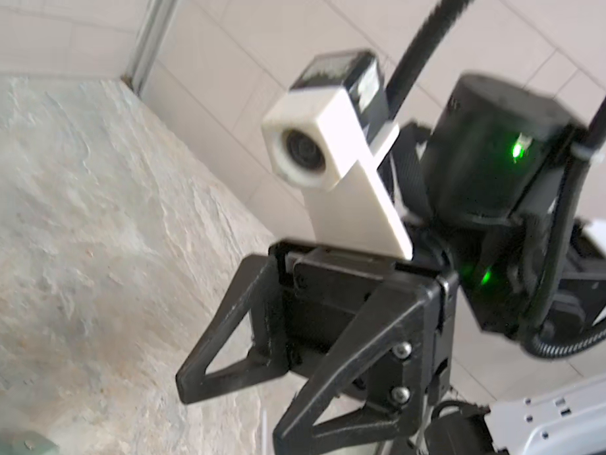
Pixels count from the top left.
By my estimate, the surface at (18, 67) is 669 mm from the camera.
Between the surface at (247, 116) and the surface at (511, 27), the one closer to the camera is the surface at (511, 27).
Comparing the surface at (51, 428) and the surface at (347, 276), the smaller distance from the camera belongs to the surface at (347, 276).
The camera's distance to the surface at (302, 137) comes out to 184 mm.
Along the camera's viewing axis, the surface at (314, 139) is 176 mm out.
